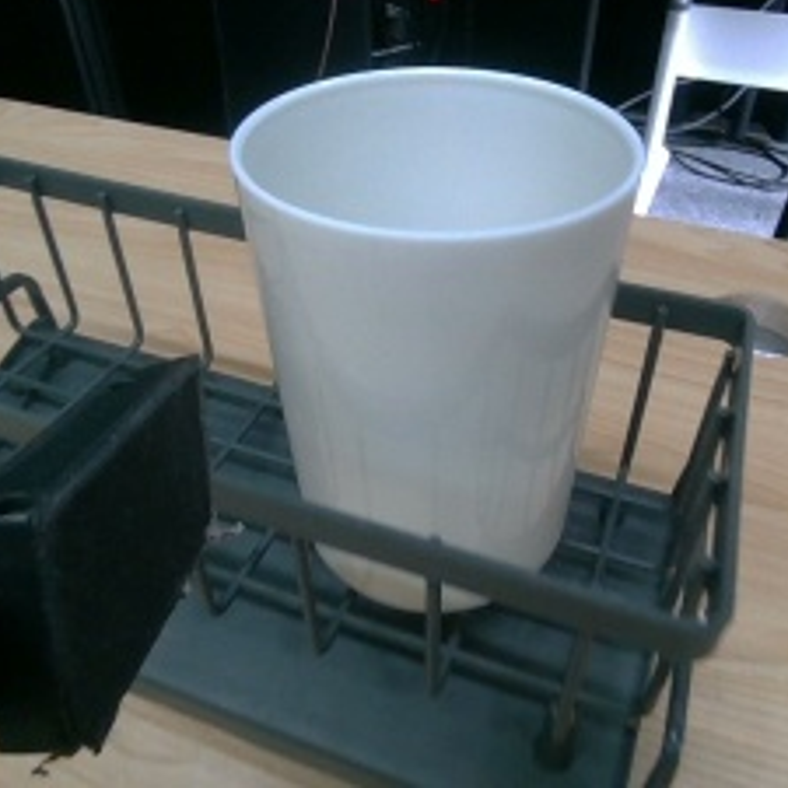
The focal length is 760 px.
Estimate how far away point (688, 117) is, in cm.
187.0
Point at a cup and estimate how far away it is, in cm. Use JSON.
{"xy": [439, 180], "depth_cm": 17.2}
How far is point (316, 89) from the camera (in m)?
0.154
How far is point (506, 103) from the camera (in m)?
0.162
